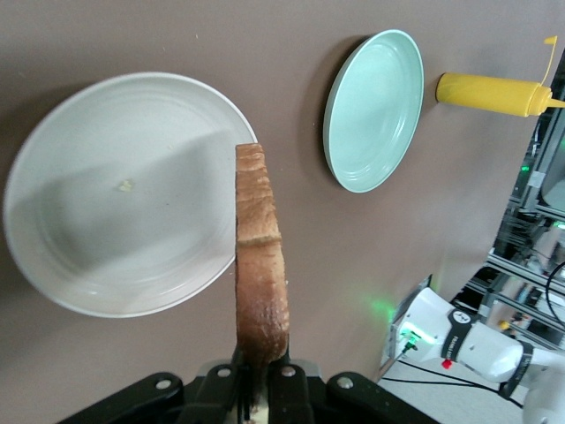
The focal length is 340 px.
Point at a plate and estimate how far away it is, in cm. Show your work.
Location: (107, 195)
Endpoints: (101, 317), (149, 72)
Apparent size = √((149 - 101)² + (317 - 72)²) = 250 px
Real size ≈ 19.2 cm
Distance = focal length × real size / apparent size = 340 × 19.2 / 250 = 26.1 cm
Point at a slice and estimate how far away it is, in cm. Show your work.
Location: (260, 266)
Endpoints: (236, 256), (281, 255)
Apparent size = √((281 - 236)² + (256 - 255)²) = 45 px
Real size ≈ 1.6 cm
Distance = focal length × real size / apparent size = 340 × 1.6 / 45 = 12.1 cm
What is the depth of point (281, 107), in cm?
34.9
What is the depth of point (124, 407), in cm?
9.8
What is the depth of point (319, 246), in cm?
49.3
